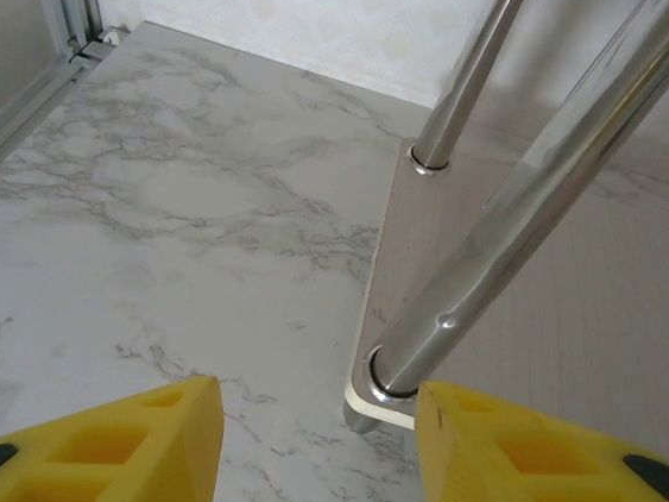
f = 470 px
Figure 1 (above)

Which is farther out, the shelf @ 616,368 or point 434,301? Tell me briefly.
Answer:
The shelf @ 616,368, by depth.
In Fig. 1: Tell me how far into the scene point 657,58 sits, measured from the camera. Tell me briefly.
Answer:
The depth is 8.9 cm.
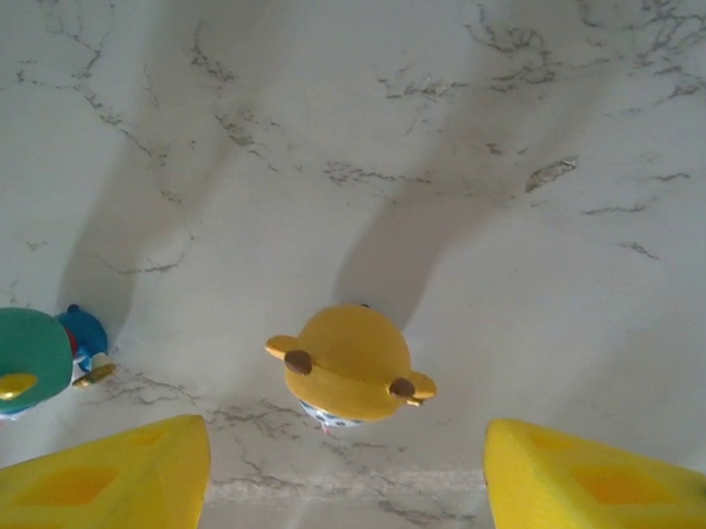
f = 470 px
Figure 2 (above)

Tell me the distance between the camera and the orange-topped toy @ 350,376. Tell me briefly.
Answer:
I'd say 9.9 cm.
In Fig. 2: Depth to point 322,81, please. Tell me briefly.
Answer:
Close to 13.3 cm.
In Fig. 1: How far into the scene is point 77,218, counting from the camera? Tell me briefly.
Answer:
Roughly 31.3 cm from the viewpoint.
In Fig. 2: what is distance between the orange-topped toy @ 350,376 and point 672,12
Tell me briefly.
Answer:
Looks like 12.8 cm.
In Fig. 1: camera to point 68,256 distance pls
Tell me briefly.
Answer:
Close to 29.4 cm.
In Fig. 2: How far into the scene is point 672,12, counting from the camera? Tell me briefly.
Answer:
Point 672,12 sits about 12.5 cm away.
